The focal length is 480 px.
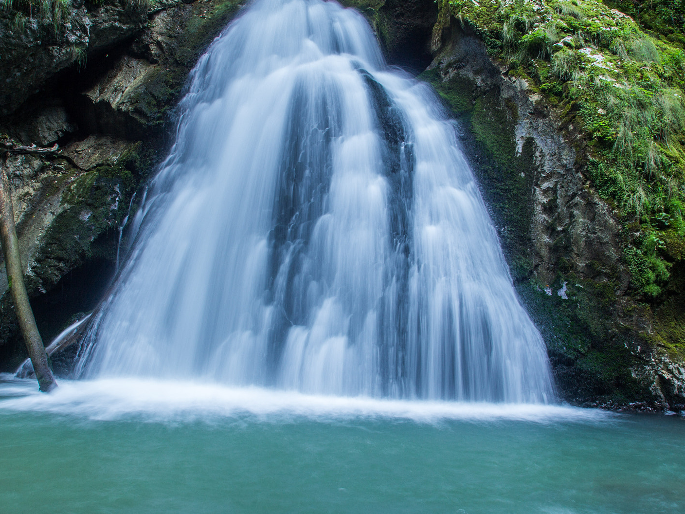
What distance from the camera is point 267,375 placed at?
5658 mm

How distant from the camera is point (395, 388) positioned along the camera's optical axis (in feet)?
17.5

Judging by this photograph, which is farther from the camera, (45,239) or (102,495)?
(45,239)

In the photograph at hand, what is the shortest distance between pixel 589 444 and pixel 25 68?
30.0 ft

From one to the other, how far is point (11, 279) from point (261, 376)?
3357 mm

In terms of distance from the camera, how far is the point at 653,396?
4.82 meters

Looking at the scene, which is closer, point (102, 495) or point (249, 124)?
point (102, 495)

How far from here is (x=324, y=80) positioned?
782cm

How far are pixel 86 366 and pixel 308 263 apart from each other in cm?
318

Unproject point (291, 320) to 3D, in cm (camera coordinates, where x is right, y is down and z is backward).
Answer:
(-63, 78, -597)

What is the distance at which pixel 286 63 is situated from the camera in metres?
9.04

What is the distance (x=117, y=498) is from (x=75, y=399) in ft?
9.46

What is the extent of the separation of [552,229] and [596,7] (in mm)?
4052

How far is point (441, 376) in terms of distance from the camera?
5354 mm

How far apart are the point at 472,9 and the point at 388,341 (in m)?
5.50

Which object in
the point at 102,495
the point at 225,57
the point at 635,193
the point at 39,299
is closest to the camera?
the point at 102,495

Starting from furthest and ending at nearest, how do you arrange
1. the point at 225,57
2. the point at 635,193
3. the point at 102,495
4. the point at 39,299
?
the point at 225,57 → the point at 39,299 → the point at 635,193 → the point at 102,495

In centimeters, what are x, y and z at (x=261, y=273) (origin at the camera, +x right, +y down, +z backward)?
(-108, 22, -639)

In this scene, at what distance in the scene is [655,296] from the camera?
5016mm

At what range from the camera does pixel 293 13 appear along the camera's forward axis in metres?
10.1

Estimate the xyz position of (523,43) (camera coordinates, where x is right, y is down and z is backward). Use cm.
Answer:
(258, -305, -679)

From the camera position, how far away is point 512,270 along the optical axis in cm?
598

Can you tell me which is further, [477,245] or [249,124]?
[249,124]
